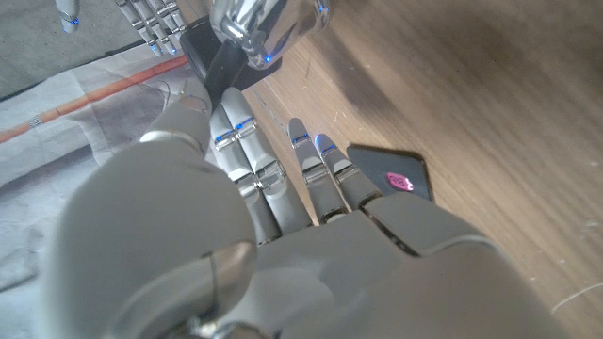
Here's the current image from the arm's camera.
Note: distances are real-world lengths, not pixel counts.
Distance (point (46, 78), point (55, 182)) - 351 mm
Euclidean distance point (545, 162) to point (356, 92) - 130 mm
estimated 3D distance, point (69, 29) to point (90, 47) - 587 mm
